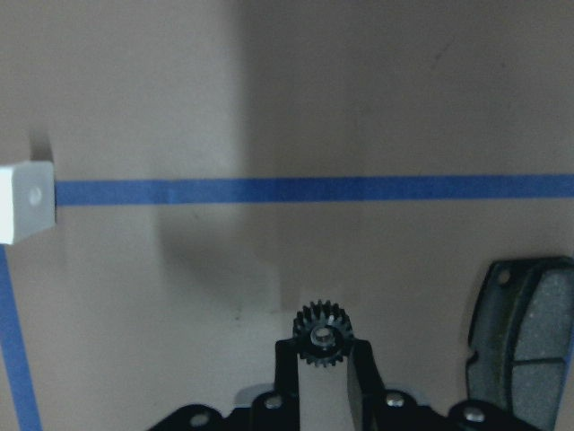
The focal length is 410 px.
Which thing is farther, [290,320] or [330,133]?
[290,320]

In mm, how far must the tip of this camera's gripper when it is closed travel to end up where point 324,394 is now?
31

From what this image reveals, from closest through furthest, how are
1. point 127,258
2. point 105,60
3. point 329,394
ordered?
point 105,60 → point 127,258 → point 329,394

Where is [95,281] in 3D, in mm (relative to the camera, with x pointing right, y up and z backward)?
(-76, -26, -162)

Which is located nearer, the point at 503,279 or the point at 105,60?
the point at 105,60

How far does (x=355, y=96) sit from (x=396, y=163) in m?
0.03

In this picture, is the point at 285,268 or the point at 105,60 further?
the point at 285,268

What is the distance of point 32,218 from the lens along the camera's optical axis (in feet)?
0.48

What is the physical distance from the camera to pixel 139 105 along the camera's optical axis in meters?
0.14

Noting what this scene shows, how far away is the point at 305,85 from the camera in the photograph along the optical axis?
0.14 m

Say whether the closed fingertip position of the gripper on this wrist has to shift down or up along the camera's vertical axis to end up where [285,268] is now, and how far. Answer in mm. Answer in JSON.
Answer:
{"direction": "up", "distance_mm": 37}

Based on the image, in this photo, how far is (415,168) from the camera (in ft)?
0.51

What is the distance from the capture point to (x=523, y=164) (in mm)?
157

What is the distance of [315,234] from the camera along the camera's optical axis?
0.16 m

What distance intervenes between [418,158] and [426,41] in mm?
40

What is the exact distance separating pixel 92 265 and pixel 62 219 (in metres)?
0.02

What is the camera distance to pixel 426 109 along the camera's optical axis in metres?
0.15

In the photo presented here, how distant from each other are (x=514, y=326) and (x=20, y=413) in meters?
0.21

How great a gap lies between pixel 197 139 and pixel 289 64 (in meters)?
0.04

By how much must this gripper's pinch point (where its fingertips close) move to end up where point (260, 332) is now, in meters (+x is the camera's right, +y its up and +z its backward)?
(-0.024, 0.010, -0.011)

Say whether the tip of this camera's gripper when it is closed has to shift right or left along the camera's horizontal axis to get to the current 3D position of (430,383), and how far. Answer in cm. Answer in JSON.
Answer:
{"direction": "right", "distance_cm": 5.1}

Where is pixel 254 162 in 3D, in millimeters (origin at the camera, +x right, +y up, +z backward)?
(-13, 19, -151)

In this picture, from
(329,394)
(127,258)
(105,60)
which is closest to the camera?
(105,60)

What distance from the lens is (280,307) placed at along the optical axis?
16.9 cm

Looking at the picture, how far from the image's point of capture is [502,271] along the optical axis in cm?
16.6

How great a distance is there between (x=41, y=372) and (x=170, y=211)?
90mm

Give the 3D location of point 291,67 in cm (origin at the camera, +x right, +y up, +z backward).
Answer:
(0.0, 5.0, -14.2)
